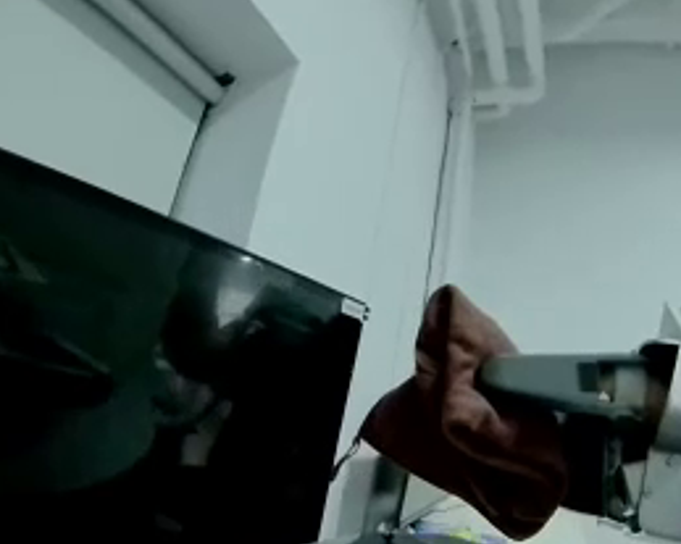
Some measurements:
checking depth order, pixel 524,109 or the cloth seen at 469,440 nearer the camera?

The cloth seen at 469,440.

Estimate the distance between the camera and pixel 356,490. Answer in metres.

1.025 m.

From where the camera sits, does pixel 166,82 lie nearer than pixel 80,135? (Y/N)

N.

What's the camera-distance offset of pixel 469,135 beyond pixel 119,132? Answer in metres.

1.259 m.

Find the real distance, not the image one, between pixel 524,109 and the cloth seen at 469,440. Answer in metres.

2.434 m.

For this image, determine the depth of pixel 521,130. Answer in metres.

2.112 m.

